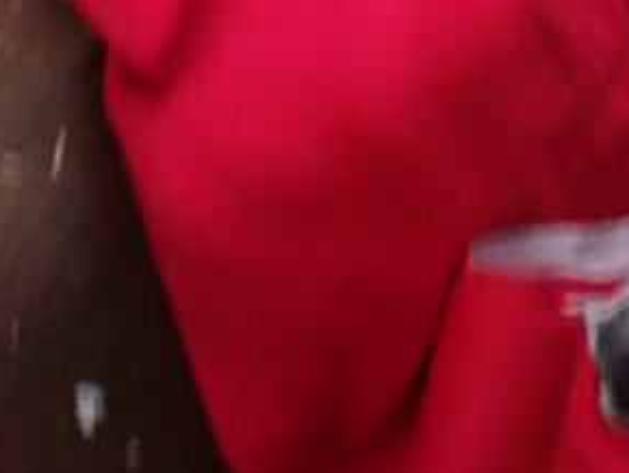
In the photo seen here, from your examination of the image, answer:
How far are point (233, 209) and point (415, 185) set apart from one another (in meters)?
0.025

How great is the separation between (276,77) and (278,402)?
0.043 m

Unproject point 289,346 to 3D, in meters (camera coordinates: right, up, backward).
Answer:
(-0.003, -0.014, -0.096)

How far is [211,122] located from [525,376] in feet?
0.173

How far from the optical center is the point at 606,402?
9.9cm

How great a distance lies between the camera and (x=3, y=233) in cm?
9.2

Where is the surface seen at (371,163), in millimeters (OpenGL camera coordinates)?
(8, 10, -96)

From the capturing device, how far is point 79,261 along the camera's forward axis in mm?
96

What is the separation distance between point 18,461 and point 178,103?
5.2 cm

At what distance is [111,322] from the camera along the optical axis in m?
0.097

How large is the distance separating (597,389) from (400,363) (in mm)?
29

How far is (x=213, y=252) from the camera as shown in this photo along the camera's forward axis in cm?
9.3

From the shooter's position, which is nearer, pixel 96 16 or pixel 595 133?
pixel 96 16

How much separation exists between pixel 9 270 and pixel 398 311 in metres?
0.053

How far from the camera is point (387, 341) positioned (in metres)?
0.100

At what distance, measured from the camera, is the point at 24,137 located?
9.3 cm

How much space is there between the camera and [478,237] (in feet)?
0.335

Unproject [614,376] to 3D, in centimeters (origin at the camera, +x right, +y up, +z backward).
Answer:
(4.4, -2.1, -10.0)

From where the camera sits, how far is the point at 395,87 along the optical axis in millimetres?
96
